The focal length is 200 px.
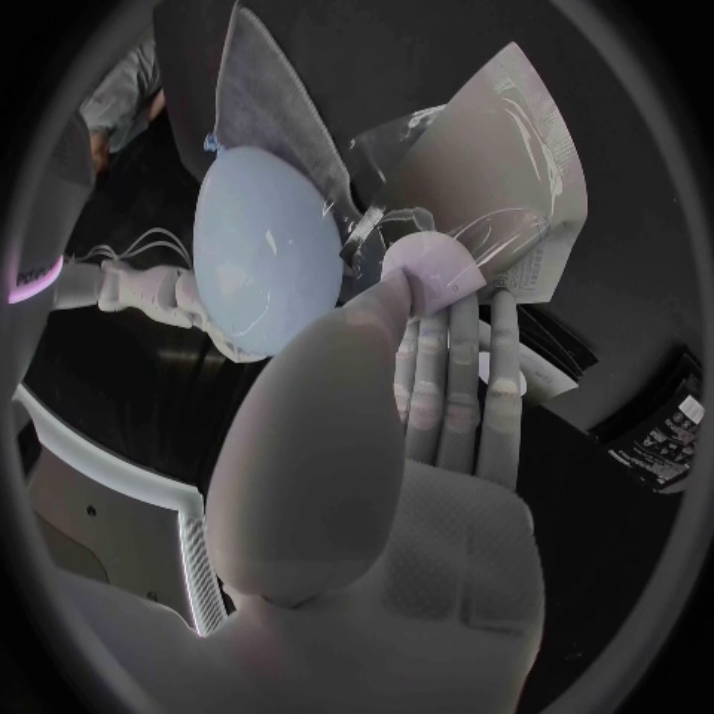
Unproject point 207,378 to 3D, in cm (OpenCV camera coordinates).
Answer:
(-108.4, 12.3, 120.8)

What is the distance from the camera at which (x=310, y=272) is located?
0.603ft

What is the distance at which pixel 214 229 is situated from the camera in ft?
0.464

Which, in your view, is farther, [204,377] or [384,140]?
[204,377]

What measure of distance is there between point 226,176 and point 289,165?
68 mm

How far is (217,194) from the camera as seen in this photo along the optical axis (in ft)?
0.446

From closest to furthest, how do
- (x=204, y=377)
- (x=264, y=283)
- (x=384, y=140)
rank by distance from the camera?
(x=384, y=140), (x=264, y=283), (x=204, y=377)

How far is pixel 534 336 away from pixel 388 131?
7.12 inches

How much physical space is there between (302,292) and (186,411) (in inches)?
61.95

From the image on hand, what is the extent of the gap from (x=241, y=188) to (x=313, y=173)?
78mm

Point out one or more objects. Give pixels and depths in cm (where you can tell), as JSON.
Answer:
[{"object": "packet", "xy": [500, 165]}, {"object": "balloon", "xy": [268, 252], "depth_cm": 15.6}, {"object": "grey cloth", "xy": [268, 106]}]

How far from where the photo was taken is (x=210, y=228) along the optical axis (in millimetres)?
141

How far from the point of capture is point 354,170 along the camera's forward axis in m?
0.157

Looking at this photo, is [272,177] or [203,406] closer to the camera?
[272,177]

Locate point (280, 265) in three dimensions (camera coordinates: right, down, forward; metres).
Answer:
(-0.069, -0.065, 0.165)

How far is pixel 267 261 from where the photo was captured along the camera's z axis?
15.8 cm

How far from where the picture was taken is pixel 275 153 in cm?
17.7

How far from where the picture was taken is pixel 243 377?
4.488 feet
